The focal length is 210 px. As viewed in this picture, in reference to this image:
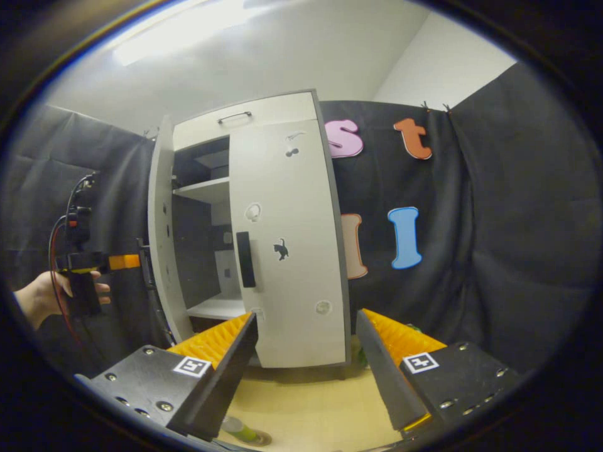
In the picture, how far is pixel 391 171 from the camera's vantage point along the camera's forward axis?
83.5 cm

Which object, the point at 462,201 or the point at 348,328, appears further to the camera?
the point at 462,201

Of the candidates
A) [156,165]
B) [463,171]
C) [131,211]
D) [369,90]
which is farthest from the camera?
[369,90]

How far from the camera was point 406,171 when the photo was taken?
2.726 ft

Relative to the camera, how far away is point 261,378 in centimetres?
51.6

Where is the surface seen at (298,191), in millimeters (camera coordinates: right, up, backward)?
(-8, 95, -484)

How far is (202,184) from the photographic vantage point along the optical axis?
0.560 m

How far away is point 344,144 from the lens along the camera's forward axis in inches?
33.30

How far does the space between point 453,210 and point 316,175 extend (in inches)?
30.64

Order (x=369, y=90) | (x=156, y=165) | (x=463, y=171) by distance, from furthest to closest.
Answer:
(x=369, y=90) → (x=463, y=171) → (x=156, y=165)

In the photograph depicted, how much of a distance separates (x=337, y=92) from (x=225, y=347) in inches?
102.54

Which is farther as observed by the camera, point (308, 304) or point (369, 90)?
point (369, 90)

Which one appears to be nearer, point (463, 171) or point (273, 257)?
point (273, 257)

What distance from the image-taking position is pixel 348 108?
85.9 centimetres

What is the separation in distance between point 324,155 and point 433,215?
677mm

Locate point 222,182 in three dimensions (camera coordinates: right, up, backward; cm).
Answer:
(-23.9, 15.0, -56.0)

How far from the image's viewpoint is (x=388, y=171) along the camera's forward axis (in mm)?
836

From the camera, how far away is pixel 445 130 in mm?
809

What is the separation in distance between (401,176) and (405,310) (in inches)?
29.32

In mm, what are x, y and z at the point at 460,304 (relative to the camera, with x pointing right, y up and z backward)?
(898, -493, -789)

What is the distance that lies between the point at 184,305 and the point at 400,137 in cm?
121.3

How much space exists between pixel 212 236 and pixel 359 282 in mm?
685

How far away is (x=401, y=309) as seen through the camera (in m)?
0.828
